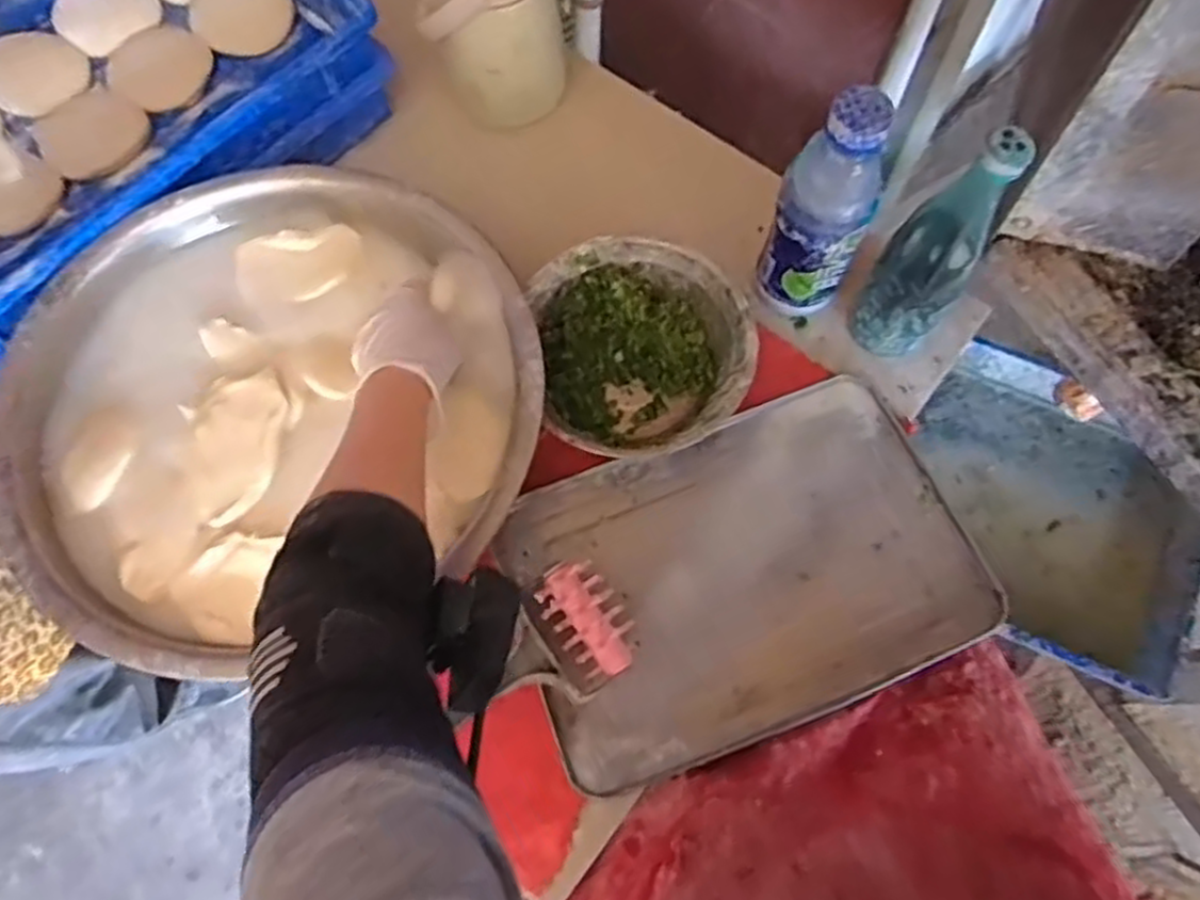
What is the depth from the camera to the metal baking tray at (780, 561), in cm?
60.9
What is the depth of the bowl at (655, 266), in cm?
64.8
